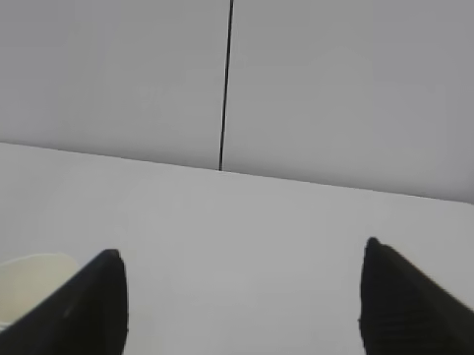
the paper cup at x=20, y=288 left/right of gripper: left
the paper cup at x=20, y=288 up/down offset (gripper frame) (centimetres; use signs: + is up): -16
fingertips to the paper cup at x=20, y=288 along approach axis (centimetres): 21
